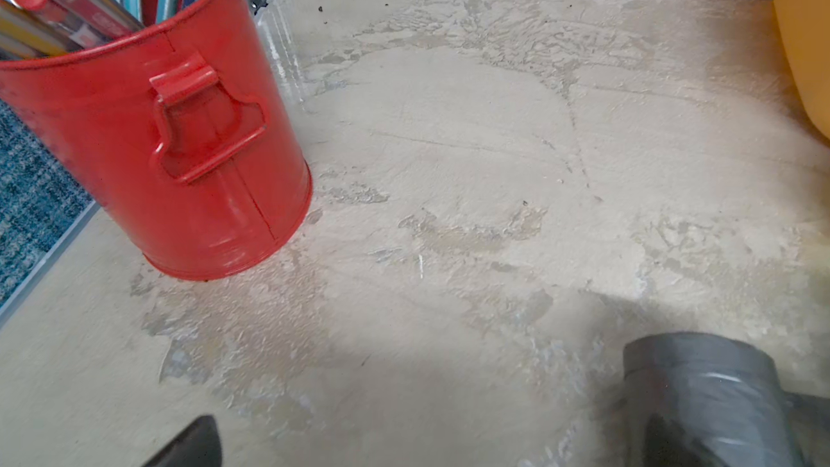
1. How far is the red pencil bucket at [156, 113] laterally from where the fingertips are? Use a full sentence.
The sideways correction needed to align the end effector with the red pencil bucket at [156, 113] is 8.7 centimeters to the left.
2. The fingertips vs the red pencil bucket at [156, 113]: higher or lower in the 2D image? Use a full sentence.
The fingertips are lower in the 2D image.
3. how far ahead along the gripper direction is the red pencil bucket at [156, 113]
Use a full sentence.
For the fingertips to be even with the red pencil bucket at [156, 113], the arm must advance 6.8 centimeters.
